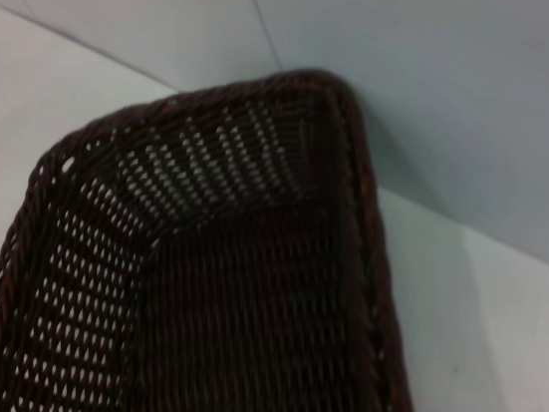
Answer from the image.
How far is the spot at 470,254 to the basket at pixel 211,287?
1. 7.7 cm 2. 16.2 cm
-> 2. 16.2 cm
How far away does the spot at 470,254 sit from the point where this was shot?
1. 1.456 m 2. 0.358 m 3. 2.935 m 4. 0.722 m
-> 2. 0.358 m
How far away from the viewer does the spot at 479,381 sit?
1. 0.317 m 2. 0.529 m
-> 1. 0.317 m
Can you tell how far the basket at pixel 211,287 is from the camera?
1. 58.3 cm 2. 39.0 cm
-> 2. 39.0 cm
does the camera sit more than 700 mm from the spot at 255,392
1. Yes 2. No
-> 2. No
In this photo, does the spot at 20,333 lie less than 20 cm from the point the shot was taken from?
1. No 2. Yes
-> 1. No
